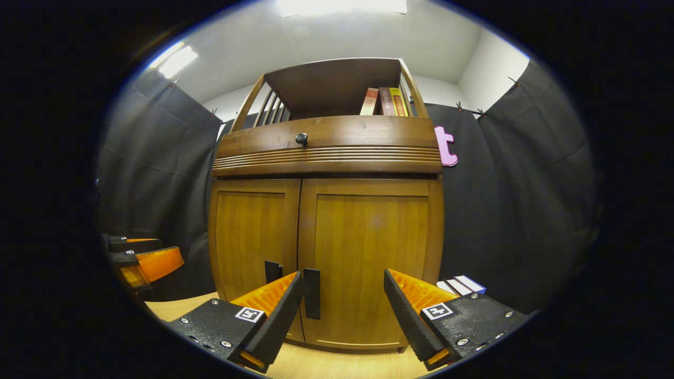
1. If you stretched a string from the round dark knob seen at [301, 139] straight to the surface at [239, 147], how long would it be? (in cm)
19.5 cm
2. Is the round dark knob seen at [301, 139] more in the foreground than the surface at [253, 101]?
yes
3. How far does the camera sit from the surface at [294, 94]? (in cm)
73.2 cm
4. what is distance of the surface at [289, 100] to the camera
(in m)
0.784 m
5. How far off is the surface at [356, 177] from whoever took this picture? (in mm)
331 mm
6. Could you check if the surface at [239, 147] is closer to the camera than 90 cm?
yes
